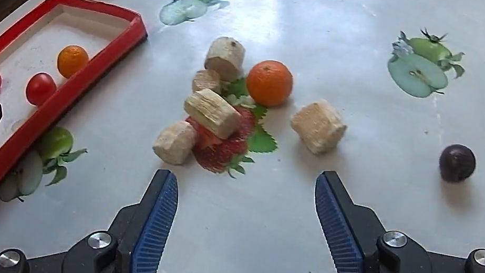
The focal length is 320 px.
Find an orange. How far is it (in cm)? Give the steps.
Position in the image: (269, 81)
Endpoints: (253, 66), (286, 99)
Size in pixels = √((286 - 253)² + (99 - 66)²) = 47 px
Actual size ≈ 3.5 cm
Distance = focal length · actual size / size in pixels = 320 · 3.5 / 47 = 23.8 cm
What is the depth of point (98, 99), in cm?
28.5
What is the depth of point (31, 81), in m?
0.269
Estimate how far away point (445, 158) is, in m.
0.189
